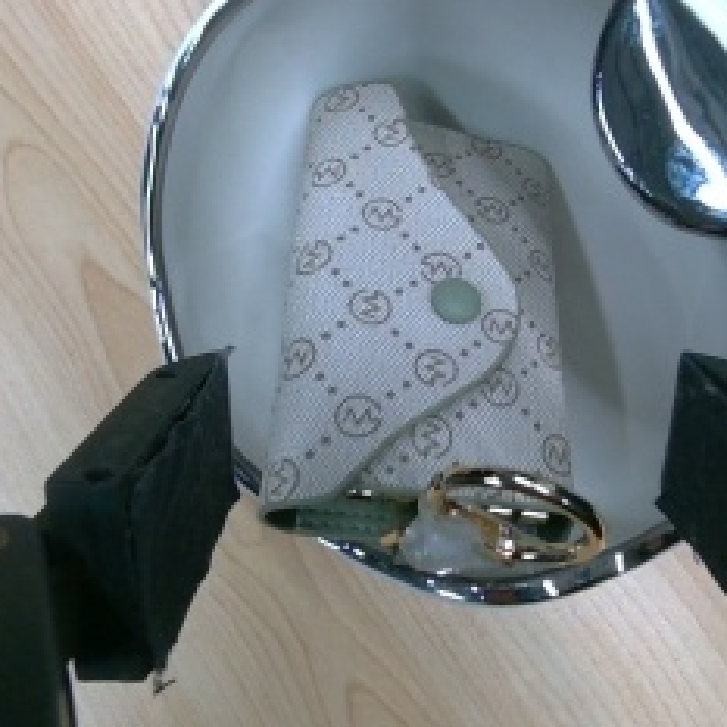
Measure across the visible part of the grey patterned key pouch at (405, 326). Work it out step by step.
True span: about 5.7 cm
Edge pixels: (287, 312), (556, 346)
Span in the image = sqrt((556 - 287)^2 + (346 - 312)^2) = 271 px
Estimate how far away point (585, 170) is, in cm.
16.8
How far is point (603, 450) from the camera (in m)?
0.14
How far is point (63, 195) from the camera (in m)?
0.21
